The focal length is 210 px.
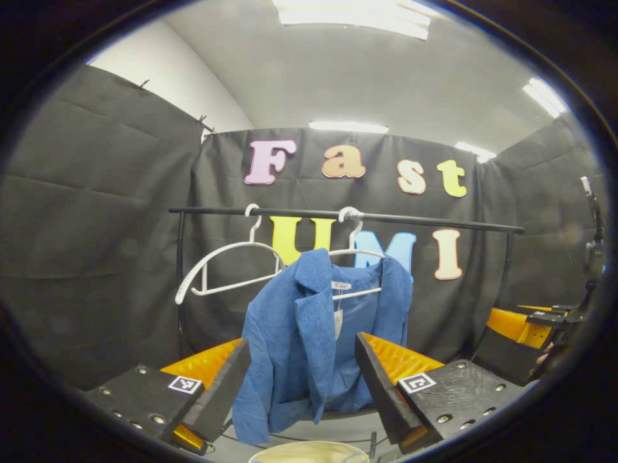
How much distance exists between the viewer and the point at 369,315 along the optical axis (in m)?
0.46

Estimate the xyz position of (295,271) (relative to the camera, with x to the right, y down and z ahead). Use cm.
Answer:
(-2.3, 7.7, 34.5)

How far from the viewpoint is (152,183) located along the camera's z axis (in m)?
0.84

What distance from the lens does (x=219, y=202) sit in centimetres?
110.4

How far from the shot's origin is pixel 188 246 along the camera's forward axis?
1023 mm

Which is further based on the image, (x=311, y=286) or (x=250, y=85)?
(x=250, y=85)

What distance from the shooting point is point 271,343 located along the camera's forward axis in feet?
0.99

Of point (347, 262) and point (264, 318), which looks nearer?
point (264, 318)

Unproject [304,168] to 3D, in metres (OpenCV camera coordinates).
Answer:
(-0.022, -0.406, 1.109)

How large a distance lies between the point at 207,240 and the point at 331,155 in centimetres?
88.2

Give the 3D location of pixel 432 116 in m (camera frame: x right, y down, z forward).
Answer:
(1.621, -1.699, 1.890)

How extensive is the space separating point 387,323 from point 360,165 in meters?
0.94

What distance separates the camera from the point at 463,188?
2.780ft

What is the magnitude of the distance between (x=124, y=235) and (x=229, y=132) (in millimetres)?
1002

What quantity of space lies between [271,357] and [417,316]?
0.89 metres

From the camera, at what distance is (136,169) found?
733mm

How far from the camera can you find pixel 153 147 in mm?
827

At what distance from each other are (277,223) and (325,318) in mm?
793

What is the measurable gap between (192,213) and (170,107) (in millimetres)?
1146

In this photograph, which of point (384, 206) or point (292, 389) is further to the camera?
point (384, 206)

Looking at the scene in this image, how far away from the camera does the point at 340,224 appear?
1.04 m

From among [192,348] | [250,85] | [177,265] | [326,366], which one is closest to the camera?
[326,366]

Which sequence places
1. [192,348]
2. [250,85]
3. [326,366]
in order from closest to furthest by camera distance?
[326,366] → [192,348] → [250,85]
